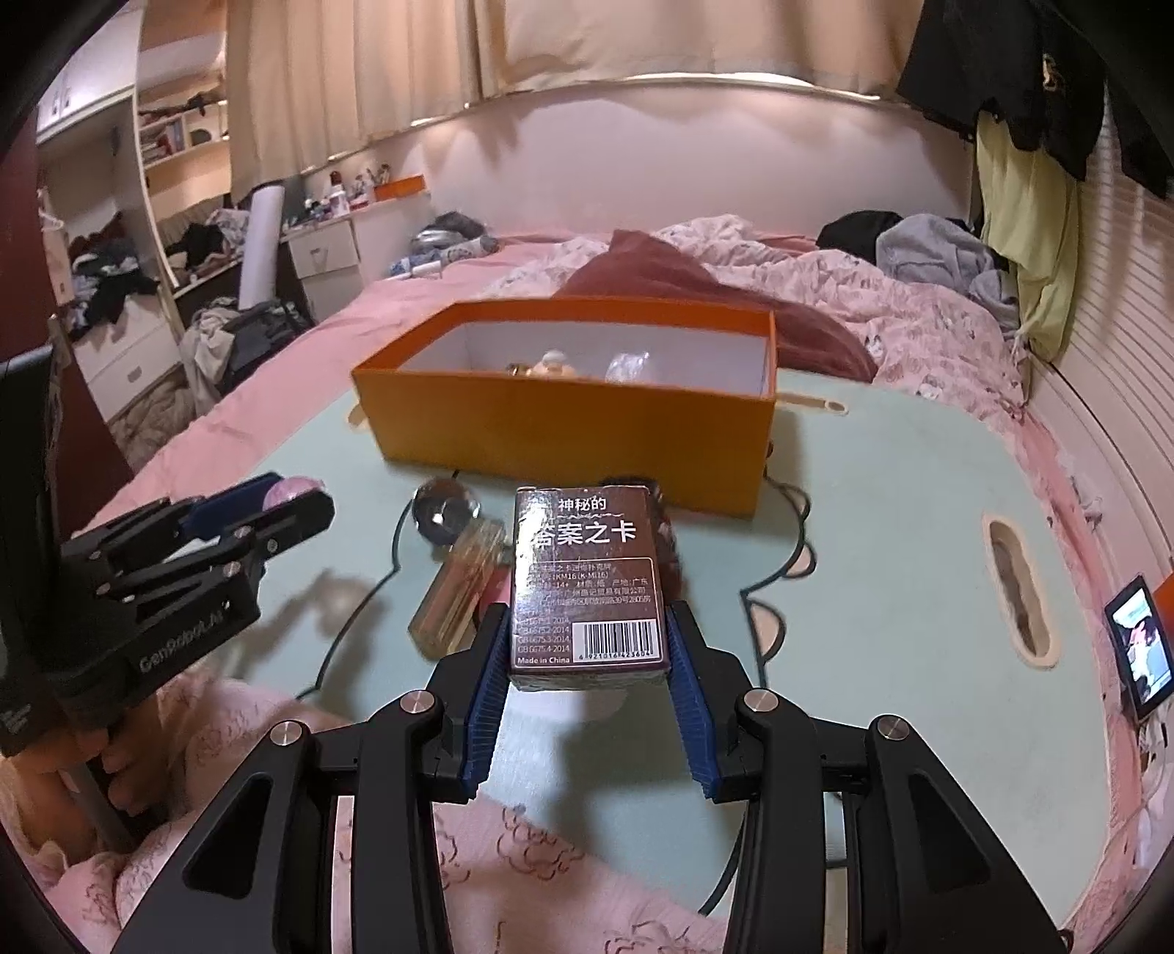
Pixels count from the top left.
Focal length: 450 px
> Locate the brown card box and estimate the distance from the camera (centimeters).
x=588, y=580, 11.6 centimetres
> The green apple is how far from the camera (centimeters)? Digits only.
Green apple not found
